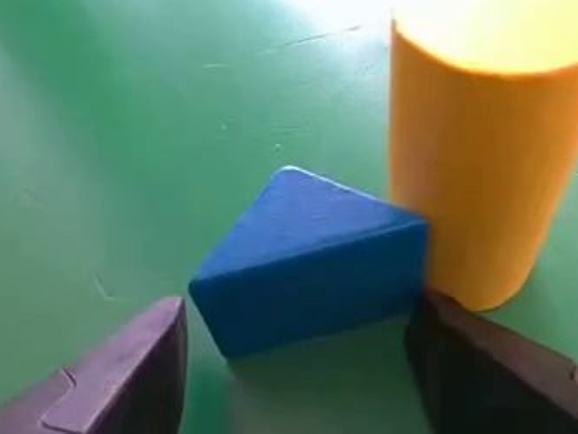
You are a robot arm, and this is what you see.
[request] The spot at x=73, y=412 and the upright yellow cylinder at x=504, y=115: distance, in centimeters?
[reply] Best guess: 6.3 centimeters.
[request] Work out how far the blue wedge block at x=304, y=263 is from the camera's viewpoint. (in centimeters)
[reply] Somewhere near 9.7 centimeters.
